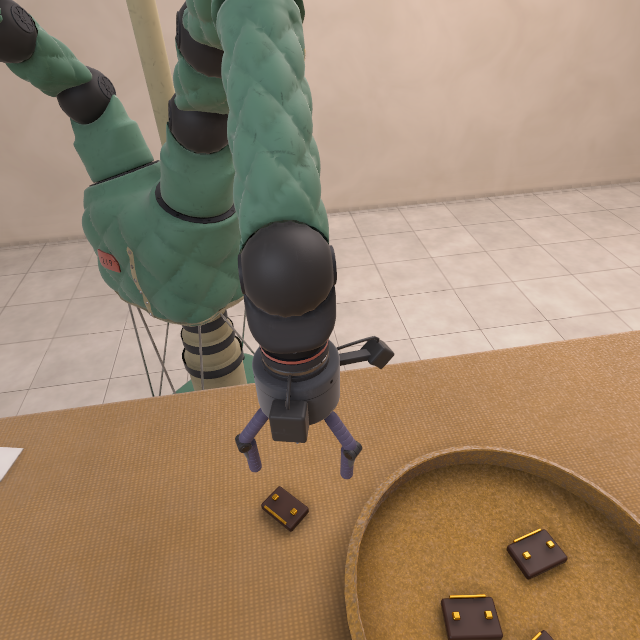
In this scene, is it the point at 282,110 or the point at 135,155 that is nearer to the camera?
the point at 282,110

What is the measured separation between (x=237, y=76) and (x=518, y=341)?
6.172 ft

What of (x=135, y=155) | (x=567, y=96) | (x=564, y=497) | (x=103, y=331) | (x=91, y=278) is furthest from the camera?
(x=567, y=96)

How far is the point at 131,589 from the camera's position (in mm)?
525

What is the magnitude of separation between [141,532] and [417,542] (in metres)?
0.340

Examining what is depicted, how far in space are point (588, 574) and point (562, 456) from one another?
163 mm

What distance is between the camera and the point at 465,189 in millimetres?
3091

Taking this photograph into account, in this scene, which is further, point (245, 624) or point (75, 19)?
point (75, 19)

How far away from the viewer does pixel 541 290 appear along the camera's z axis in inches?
89.55

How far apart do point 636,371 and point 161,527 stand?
0.765m

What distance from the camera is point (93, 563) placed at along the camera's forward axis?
54.9cm

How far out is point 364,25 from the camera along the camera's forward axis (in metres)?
2.422

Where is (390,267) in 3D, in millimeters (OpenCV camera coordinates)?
(381, -284, 2493)

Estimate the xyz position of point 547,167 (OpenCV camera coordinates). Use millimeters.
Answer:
(1522, -1020, 3086)

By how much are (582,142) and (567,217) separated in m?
0.568

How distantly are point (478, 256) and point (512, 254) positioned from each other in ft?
0.622

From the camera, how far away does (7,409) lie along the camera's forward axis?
178.7cm

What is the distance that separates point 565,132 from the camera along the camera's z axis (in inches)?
116.37

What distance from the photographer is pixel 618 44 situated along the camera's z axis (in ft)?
8.786

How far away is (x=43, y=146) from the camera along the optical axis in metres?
2.536

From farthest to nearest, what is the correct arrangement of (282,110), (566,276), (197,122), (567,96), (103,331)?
(567,96) → (566,276) → (103,331) → (197,122) → (282,110)

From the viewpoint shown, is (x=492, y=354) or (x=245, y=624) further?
(x=492, y=354)

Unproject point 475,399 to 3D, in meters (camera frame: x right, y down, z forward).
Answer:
(0.245, 0.125, 0.727)
